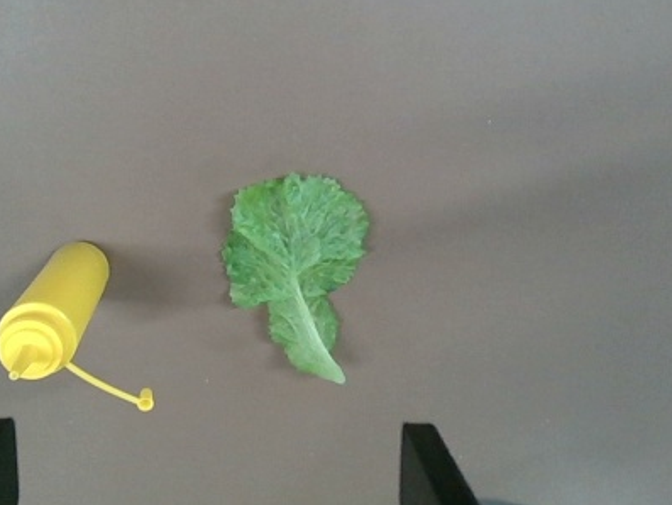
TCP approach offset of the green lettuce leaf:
35 cm
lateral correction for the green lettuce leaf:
right
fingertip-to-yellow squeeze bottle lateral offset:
11 cm left
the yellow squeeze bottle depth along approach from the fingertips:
23 cm
